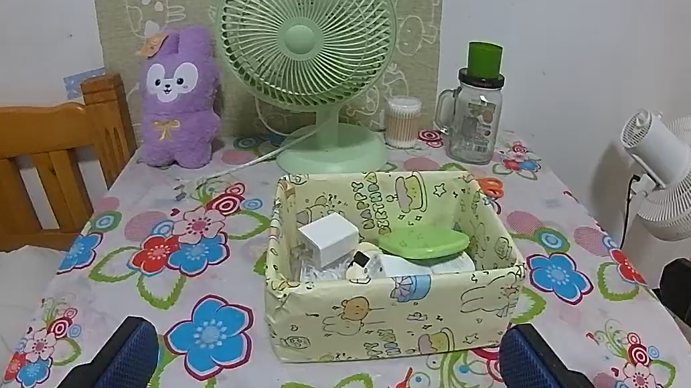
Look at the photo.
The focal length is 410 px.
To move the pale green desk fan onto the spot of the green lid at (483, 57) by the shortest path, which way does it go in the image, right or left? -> Right.
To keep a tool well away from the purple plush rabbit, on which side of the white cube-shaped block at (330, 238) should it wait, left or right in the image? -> Right.
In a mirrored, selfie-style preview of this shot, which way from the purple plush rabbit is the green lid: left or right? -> Left.
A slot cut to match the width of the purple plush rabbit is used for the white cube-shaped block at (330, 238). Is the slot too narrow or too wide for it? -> Too wide.
